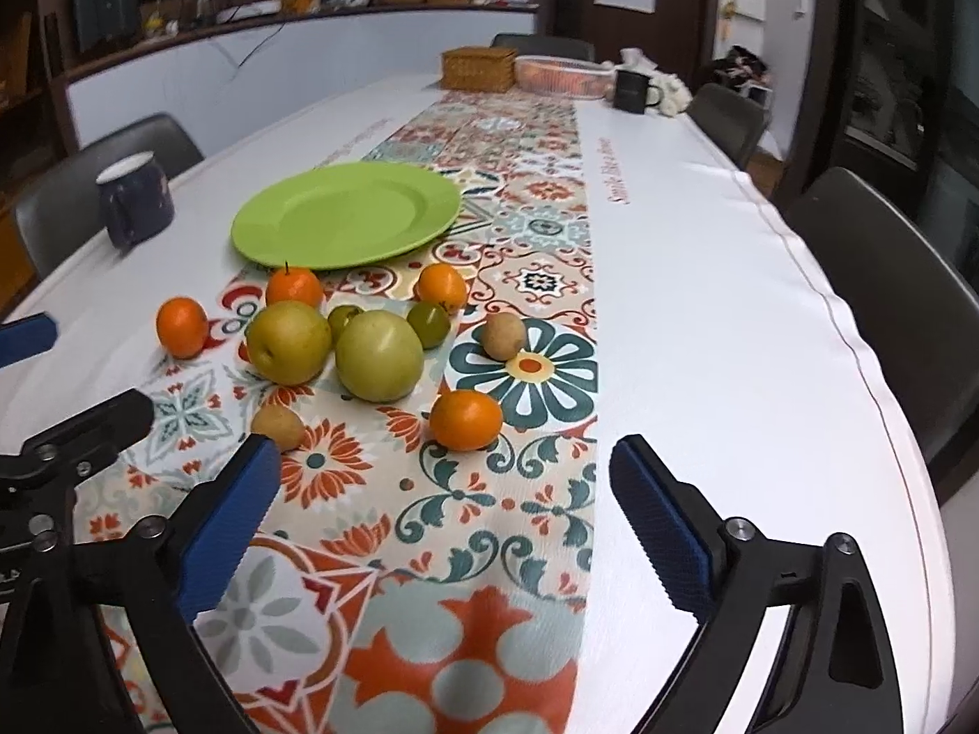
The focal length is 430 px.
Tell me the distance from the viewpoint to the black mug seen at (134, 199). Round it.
37 cm
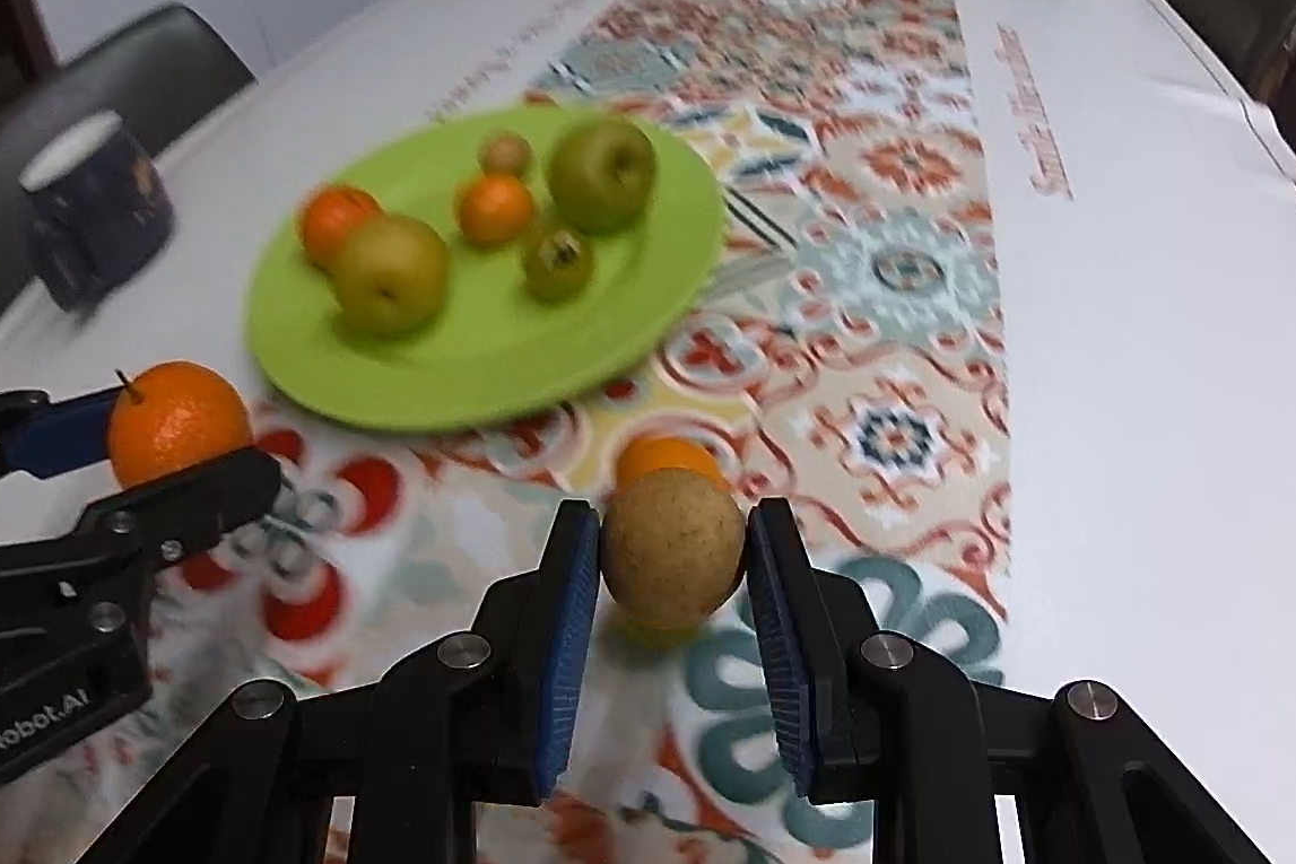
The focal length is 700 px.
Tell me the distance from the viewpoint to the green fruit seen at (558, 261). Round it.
27 cm
